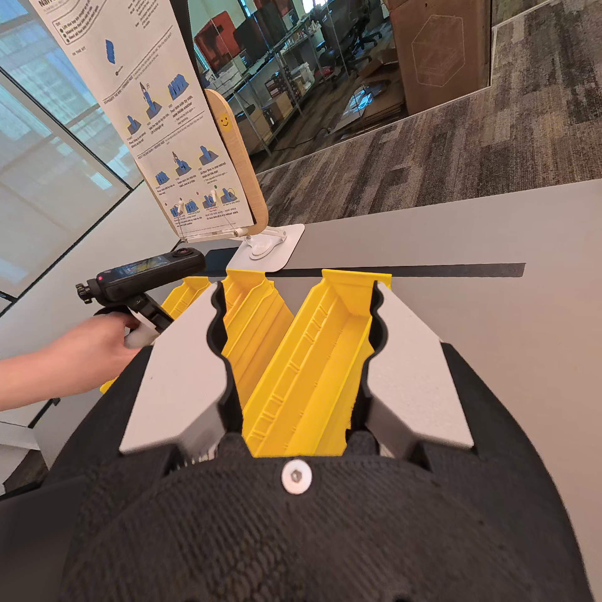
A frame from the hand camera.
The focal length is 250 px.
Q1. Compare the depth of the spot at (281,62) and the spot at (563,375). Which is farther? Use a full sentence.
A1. Comparing how far the spot at (281,62) and the spot at (563,375) are from the camera, the farther is the spot at (281,62).

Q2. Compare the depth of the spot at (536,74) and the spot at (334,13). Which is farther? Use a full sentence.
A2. Comparing how far the spot at (536,74) and the spot at (334,13) are from the camera, the farther is the spot at (334,13).

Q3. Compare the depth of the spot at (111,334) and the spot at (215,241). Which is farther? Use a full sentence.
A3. Comparing how far the spot at (111,334) and the spot at (215,241) are from the camera, the farther is the spot at (215,241).

